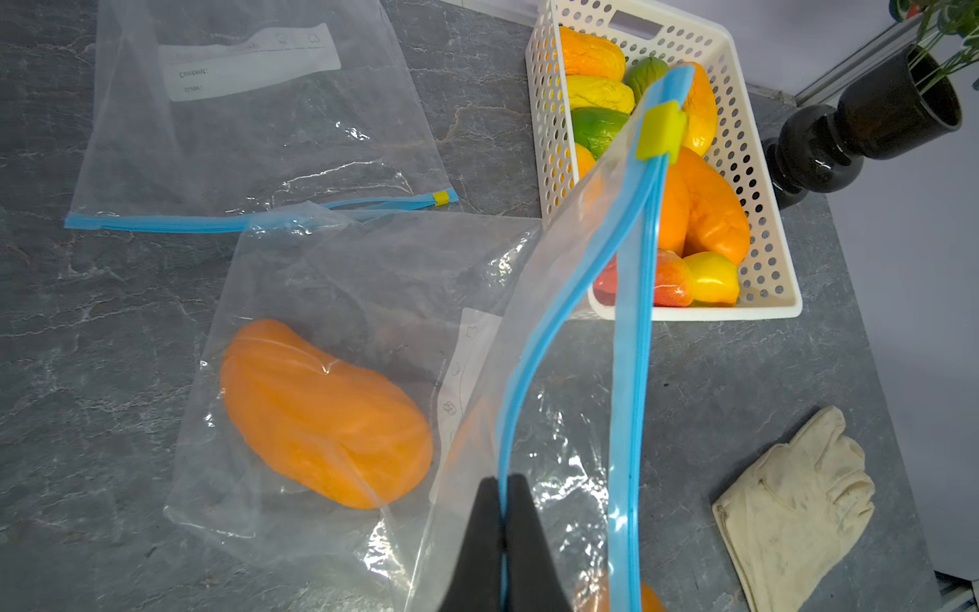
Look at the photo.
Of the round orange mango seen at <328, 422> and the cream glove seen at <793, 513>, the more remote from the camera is the cream glove.
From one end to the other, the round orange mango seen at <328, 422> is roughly 0.16 meters.
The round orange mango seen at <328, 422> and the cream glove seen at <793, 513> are 0.49 meters apart.
